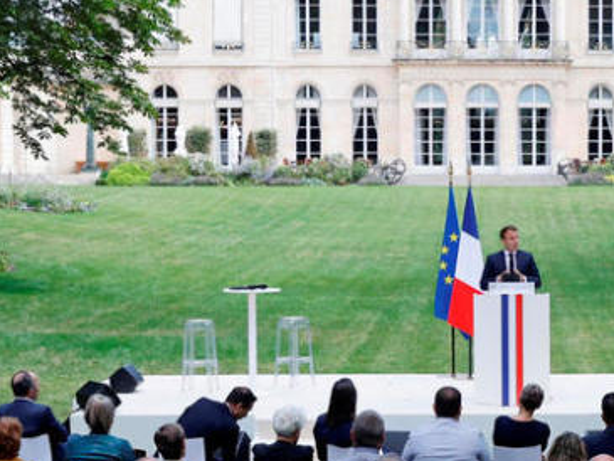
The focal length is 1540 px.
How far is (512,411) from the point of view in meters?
12.2

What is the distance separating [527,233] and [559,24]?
24421mm

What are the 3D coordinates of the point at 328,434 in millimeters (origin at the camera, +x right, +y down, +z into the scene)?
(130, 1218, 9238)

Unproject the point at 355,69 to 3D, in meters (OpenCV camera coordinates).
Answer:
(1.74, -5.72, 55.31)

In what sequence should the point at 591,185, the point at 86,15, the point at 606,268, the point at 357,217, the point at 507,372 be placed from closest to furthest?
the point at 507,372
the point at 86,15
the point at 606,268
the point at 357,217
the point at 591,185

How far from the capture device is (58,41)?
862 inches

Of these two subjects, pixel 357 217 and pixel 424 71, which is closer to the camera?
pixel 357 217

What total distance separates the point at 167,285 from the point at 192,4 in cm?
3239

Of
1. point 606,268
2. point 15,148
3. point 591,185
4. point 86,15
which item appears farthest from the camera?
point 15,148

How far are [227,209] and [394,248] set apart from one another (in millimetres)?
7666

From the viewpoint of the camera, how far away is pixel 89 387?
11.2m

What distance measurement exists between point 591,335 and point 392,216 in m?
16.3

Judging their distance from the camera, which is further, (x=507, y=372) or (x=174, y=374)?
(x=174, y=374)

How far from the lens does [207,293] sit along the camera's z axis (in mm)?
23405

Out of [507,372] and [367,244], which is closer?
[507,372]

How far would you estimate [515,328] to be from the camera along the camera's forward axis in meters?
12.4

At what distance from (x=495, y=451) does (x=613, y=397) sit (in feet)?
2.97

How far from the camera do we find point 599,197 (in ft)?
129

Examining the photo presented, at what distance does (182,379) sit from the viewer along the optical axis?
1467cm

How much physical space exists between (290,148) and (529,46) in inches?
365

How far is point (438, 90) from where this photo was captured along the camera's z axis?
5478 centimetres

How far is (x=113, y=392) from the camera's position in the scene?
11.2 meters

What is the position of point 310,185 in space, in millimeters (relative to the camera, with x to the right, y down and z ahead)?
(109, -1291, 45104)
